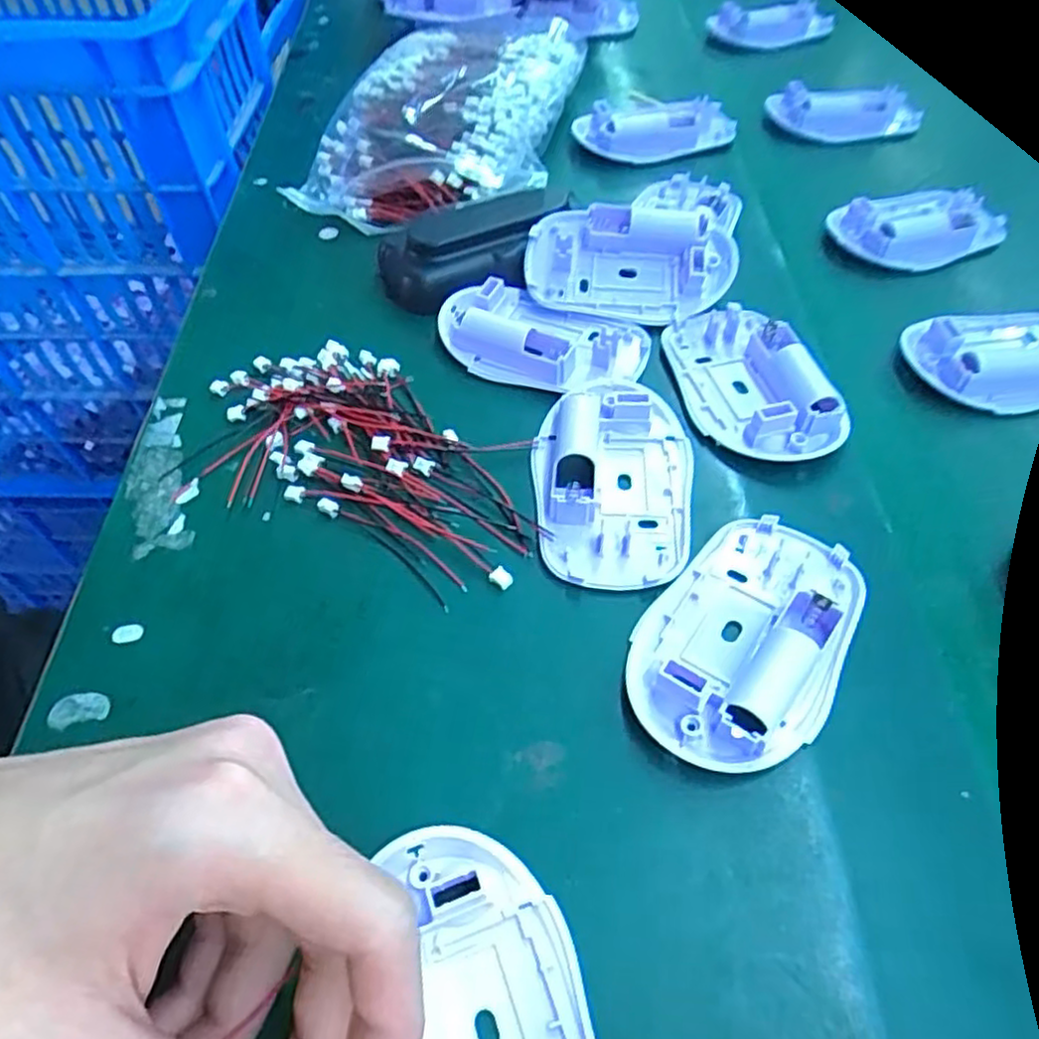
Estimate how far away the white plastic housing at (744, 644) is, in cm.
23.7
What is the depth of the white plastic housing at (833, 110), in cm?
44.9
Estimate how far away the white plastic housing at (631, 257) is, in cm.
33.8
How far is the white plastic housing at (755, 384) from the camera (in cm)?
30.4
